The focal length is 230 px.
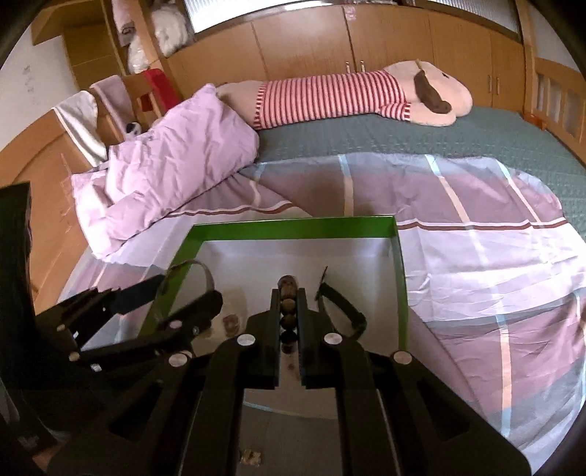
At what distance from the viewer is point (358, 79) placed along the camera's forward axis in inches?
24.28

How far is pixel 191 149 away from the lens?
463mm

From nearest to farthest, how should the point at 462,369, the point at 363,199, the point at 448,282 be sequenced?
the point at 462,369
the point at 448,282
the point at 363,199

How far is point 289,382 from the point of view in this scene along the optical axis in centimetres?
19.4

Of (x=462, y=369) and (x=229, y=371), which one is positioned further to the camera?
(x=462, y=369)

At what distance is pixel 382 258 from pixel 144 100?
3.416ft

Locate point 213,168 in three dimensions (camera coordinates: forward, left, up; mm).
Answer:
(485, 176, 161)

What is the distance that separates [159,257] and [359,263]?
0.361 metres

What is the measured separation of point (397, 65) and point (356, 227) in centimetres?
77.0

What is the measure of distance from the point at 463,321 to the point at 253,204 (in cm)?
39.8

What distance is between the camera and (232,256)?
1.095 ft

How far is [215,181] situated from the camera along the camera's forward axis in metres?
0.507

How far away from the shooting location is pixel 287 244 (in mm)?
294

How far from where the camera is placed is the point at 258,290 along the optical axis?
0.293 m

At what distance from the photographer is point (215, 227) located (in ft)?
0.986

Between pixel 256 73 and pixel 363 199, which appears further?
pixel 256 73

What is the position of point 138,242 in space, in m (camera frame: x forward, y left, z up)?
(0.448, 0.357, -0.009)
